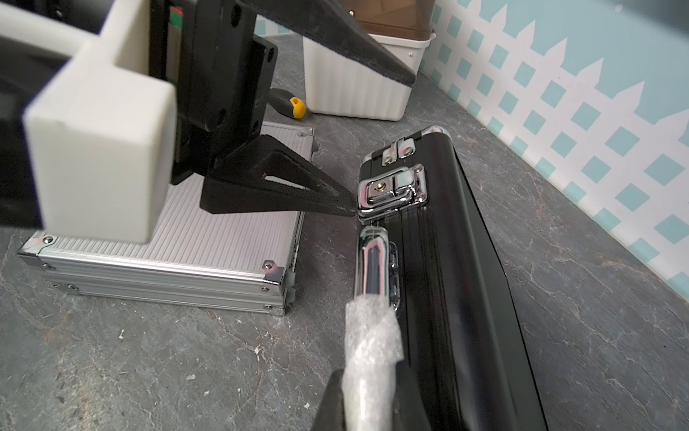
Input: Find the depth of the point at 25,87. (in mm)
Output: 60 mm
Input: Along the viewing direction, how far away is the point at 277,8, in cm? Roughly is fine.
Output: 11 cm
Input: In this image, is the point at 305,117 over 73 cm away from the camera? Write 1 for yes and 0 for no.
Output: 0
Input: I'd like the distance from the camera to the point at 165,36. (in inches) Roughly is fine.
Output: 5 in
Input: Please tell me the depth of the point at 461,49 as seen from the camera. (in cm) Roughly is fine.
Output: 60 cm
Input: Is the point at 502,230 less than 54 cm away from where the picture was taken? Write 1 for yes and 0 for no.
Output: 1
